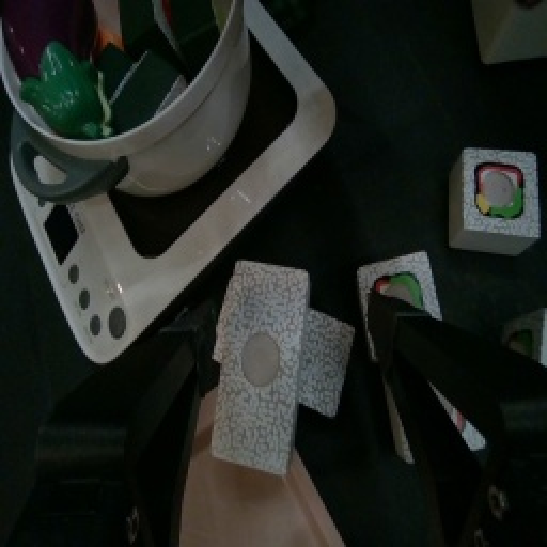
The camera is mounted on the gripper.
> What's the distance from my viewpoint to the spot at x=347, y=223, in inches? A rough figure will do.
around 8 in
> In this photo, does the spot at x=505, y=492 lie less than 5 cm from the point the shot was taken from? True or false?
false
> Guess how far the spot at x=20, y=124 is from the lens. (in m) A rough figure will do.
around 0.15 m
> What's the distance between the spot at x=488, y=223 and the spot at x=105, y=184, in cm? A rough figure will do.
around 19 cm
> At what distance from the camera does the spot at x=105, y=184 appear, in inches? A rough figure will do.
around 6 in
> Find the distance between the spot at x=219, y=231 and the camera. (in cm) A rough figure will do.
around 18 cm
